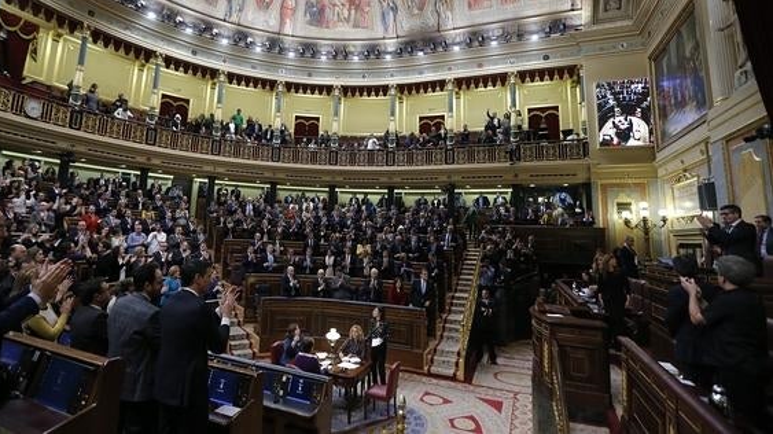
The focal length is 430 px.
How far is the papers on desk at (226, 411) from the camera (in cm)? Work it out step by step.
Edge pixels: (217, 407), (238, 413)
Real size ≈ 16.0 cm
Apparent size = √((238 − 217)² + (413 − 407)²) = 22 px
Distance from the camera = focal length × real size / apparent size = 430 × 16.0 / 22 = 312.7 cm
